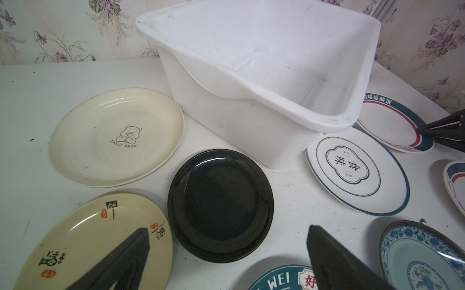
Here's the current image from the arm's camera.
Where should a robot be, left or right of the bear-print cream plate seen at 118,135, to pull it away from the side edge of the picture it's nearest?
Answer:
Right.
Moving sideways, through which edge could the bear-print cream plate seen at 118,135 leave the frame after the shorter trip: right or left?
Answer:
Left.
